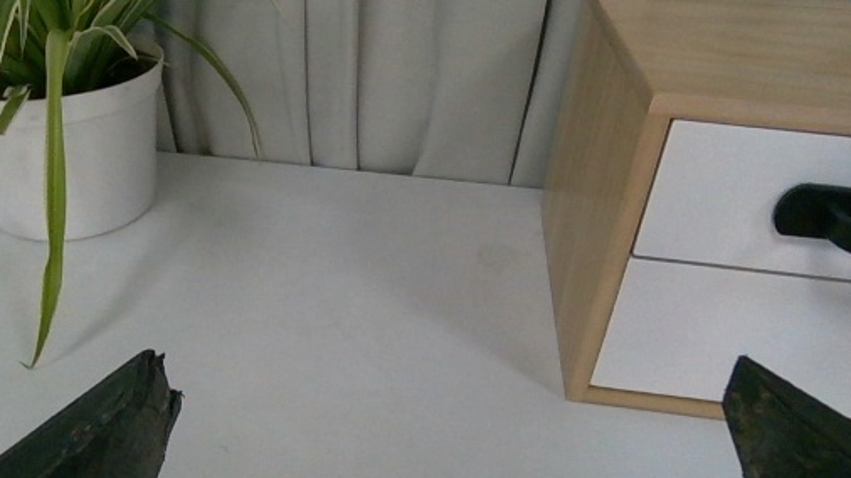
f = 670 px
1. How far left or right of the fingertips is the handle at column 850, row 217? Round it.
right 0.22 meters
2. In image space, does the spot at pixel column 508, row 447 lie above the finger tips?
no
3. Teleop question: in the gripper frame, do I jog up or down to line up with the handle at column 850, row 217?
down
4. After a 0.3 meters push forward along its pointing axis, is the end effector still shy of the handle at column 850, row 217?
no
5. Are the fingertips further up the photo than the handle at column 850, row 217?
no
